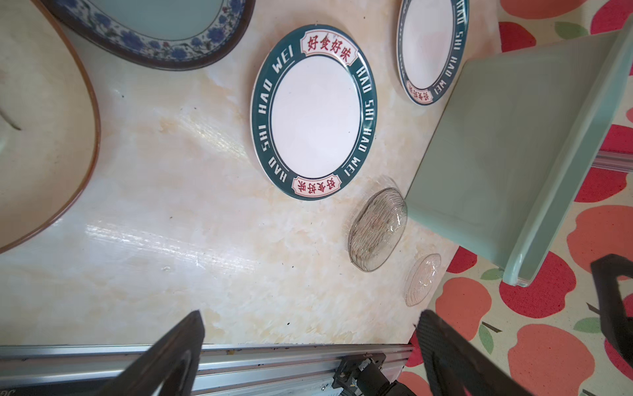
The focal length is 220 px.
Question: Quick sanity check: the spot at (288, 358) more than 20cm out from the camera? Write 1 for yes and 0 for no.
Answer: 1

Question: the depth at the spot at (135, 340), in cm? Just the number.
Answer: 23.0

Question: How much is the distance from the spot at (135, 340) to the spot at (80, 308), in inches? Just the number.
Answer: 2.5

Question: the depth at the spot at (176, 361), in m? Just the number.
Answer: 0.076

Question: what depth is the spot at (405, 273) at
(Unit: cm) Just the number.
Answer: 55.0

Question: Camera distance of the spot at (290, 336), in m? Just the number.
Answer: 0.370

